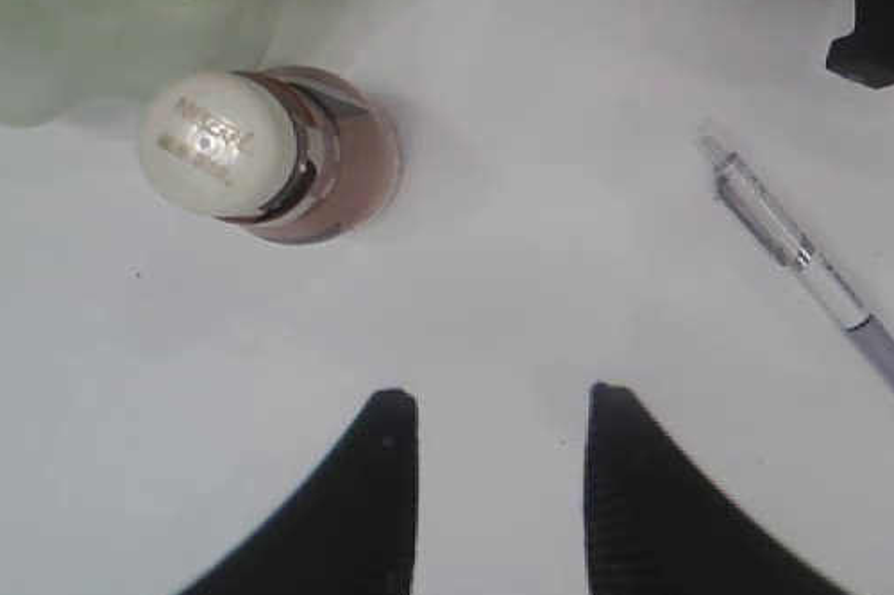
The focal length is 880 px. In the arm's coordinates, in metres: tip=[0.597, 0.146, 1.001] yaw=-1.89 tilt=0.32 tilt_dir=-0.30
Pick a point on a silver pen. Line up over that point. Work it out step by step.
Silver pen: at (746, 197)
Where the gripper would land: (494, 273)
Offset right in the image ~ 0.099 m
Offset up in the image ~ 0.033 m
Image right, in the arm's axes = (cos(yaw), sin(yaw)) = (cos(-1.89), sin(-1.89)) = (-0.314, -0.949)
Image up, in the arm's axes = (-sin(yaw), cos(yaw)) = (0.949, -0.314)
Move = offset right * image right + offset up * image up = 0.099 * (-0.314, -0.949) + 0.033 * (0.949, -0.314) = (0.000, -0.104) m
Target = tip + move = (0.597, 0.146) + (0.000, -0.104) = (0.597, 0.042) m
Length of the move = sqrt(0.000**2 + (-0.104)**2) = 0.104 m
Lined up before the move (within 0.02 m)? 0.104 >= 0.02, so no
